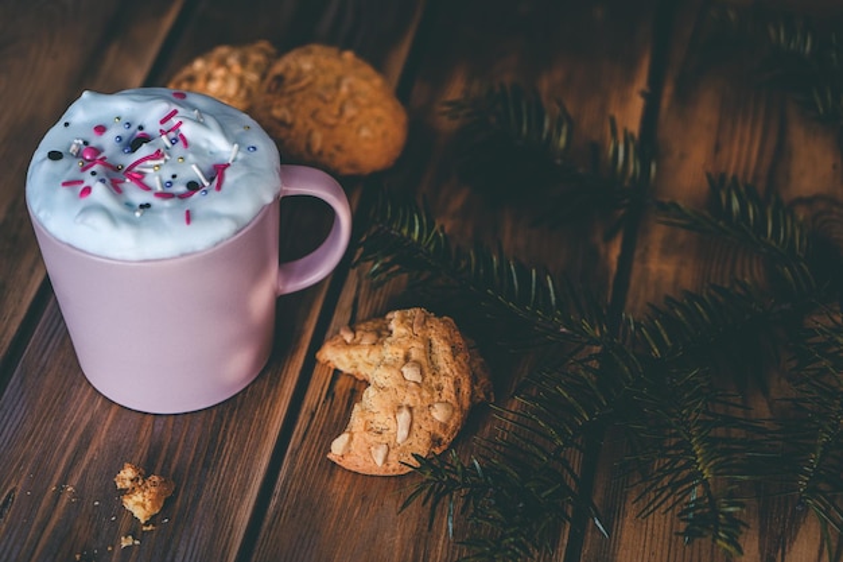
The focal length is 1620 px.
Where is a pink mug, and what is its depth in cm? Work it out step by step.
Position in the image: (189, 306)
Opposite edges: (78, 355), (350, 231)
Size in pixels = √((350 − 78)² + (355 − 231)²) = 299 px
True size ≈ 10.7 cm
Distance from the camera = focal length × true size / size in pixels = 1620 × 10.7 / 299 = 58.0 cm
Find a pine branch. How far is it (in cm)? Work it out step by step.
Position in the image: (474, 274)
Opposite edges: (369, 223), (603, 330)
Size in pixels = √((603 − 369)² + (330 − 223)²) = 257 px
True size ≈ 10.0 cm
Distance from the camera = focal length × true size / size in pixels = 1620 × 10.0 / 257 = 63.0 cm
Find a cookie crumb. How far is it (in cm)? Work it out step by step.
Position in the image: (143, 491)
Opposite edges: (119, 472), (162, 506)
Size in pixels = √((162 − 119)² + (506 − 472)²) = 55 px
True size ≈ 2.0 cm
Distance from the camera = focal length × true size / size in pixels = 1620 × 2.0 / 55 = 58.9 cm
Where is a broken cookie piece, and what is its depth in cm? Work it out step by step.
Position in the image: (404, 388)
Opposite edges: (364, 473), (438, 317)
Size in pixels = √((438 − 364)² + (473 − 317)²) = 173 px
True size ≈ 6.4 cm
Distance from the camera = focal length × true size / size in pixels = 1620 × 6.4 / 173 = 59.9 cm
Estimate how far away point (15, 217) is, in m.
0.671
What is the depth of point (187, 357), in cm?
58.6
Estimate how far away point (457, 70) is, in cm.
75.1
